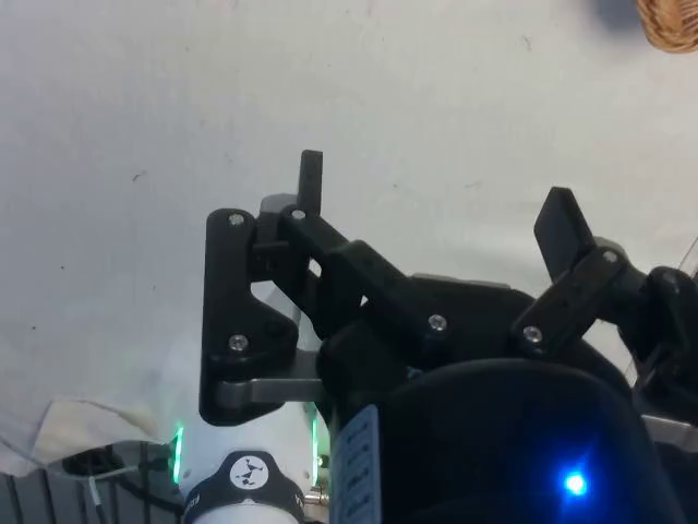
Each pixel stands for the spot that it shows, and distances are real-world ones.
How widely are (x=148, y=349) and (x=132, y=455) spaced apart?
0.582 feet

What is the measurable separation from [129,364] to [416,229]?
1.113 feet

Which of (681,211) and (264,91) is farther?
(681,211)

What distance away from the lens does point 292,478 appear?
2.278 feet

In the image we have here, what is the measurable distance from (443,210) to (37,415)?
1.654ft

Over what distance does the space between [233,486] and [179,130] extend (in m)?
0.335

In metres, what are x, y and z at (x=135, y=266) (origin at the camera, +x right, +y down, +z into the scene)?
(-0.205, -0.007, 0.636)

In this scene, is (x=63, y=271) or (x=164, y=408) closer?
(x=63, y=271)

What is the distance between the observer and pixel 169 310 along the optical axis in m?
0.673

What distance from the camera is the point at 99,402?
0.740m

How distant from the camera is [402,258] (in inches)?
25.88

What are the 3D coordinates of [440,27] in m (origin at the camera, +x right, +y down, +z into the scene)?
(0.069, -0.191, 0.520)

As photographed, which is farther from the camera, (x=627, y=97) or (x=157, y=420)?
(x=157, y=420)

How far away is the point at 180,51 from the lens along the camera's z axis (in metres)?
0.512

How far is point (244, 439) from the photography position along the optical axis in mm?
684

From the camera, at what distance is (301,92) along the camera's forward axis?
1.778ft

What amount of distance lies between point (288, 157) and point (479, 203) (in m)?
0.185

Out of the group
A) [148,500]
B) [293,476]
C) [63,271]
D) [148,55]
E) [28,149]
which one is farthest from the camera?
[148,500]

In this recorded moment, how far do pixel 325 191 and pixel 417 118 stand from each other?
0.104 meters

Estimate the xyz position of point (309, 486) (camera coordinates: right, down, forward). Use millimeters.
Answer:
(-44, 226, 708)

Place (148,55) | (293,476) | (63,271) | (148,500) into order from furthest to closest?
1. (148,500)
2. (293,476)
3. (63,271)
4. (148,55)

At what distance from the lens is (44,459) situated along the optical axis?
77.2 centimetres

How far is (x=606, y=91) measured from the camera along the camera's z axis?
56.6cm
